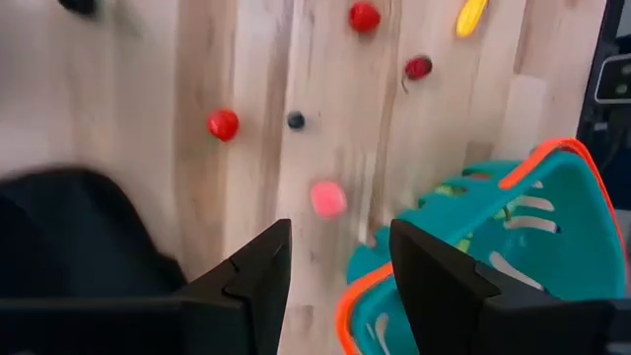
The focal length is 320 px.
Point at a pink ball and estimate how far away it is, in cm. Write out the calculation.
Position in the image: (327, 193)
Endpoints: (325, 181), (332, 217)
Size in pixels = sqrt((332 - 325)^2 + (217 - 181)^2) = 37 px
True size ≈ 3.2 cm
Depth = focal length * true size / size in pixels = 320 * 3.2 / 37 = 27.7 cm
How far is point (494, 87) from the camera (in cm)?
31.1
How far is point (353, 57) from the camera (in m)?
0.28
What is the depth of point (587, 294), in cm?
29.4
